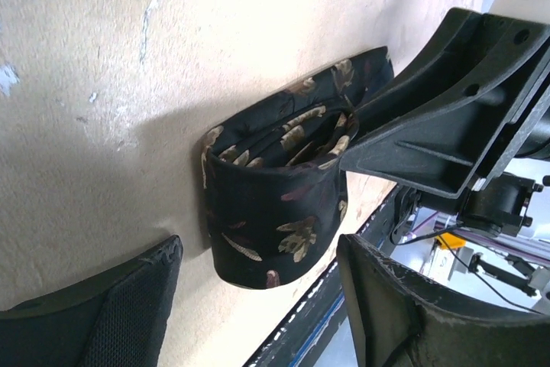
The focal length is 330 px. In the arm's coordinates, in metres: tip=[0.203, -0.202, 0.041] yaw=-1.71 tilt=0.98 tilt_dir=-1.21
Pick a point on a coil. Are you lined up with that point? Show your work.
Coil: pixel (275, 206)
Where the gripper would land if lowered straight down: (265, 242)
Error right in the picture ≈ 0.002 m
Error up in the picture ≈ 0.019 m
Picture right, in the arm's axes = (cos(yaw), sin(yaw)) = (cos(-1.71), sin(-1.71)) = (-0.139, -0.990)
Picture up, in the arm's axes = (-sin(yaw), cos(yaw)) = (0.990, -0.139)
Move = error right · picture right + error up · picture up = 0.002 · (-0.139, -0.990) + 0.019 · (0.990, -0.139) = (0.019, -0.005) m
New position = tip + move = (0.203, -0.202) + (0.019, -0.005) = (0.222, -0.207) m
Length of the move = √(0.019² + (-0.005)²) = 0.01965 m
Lined up (within 0.02 m)? 0.01965 < 0.02, so yes
